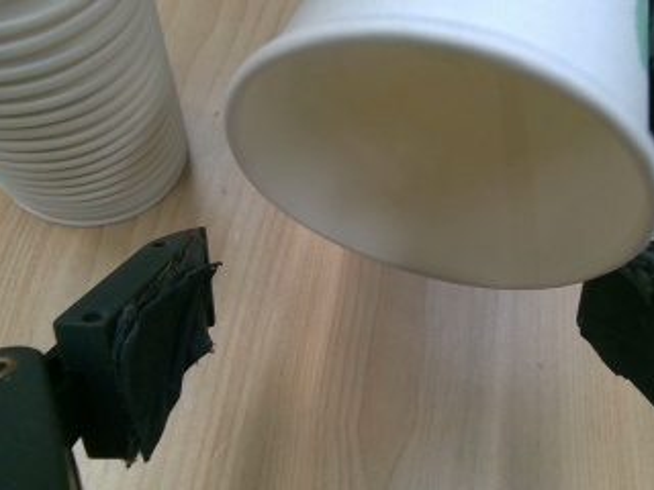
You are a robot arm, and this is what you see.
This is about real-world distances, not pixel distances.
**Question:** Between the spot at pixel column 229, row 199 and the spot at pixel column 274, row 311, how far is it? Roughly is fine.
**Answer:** Roughly 5 cm.

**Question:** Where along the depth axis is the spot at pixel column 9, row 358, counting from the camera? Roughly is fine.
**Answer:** 6 cm or so.

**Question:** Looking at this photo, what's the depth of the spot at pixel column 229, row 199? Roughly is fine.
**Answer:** It's roughly 19 cm from the lens.

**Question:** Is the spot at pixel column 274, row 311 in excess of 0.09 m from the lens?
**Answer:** Yes

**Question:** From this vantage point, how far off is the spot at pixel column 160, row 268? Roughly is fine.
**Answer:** 8 cm.

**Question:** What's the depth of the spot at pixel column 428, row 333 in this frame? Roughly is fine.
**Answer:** I'd say 18 cm.

